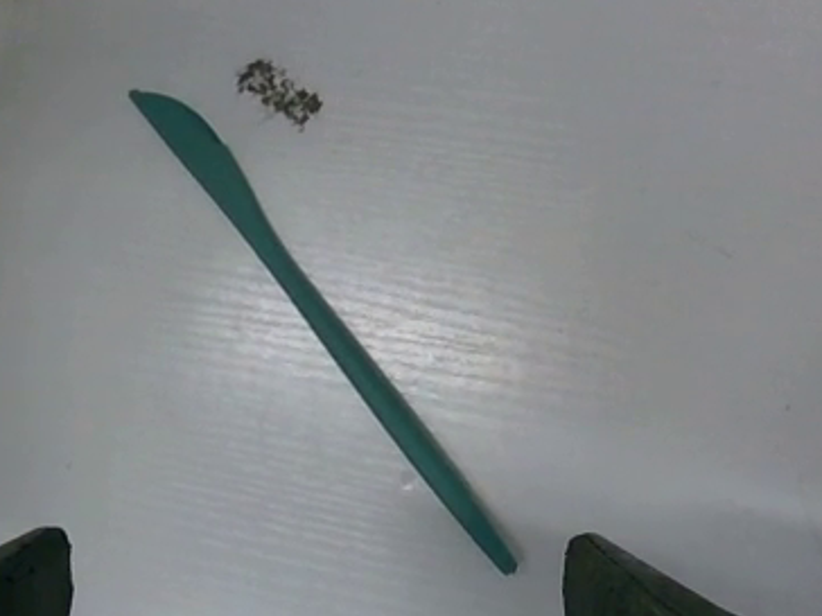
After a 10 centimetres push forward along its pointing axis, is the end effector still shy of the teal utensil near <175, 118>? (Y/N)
Y
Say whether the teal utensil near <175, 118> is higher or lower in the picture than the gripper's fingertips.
higher
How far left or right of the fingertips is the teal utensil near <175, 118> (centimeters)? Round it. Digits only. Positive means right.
-5
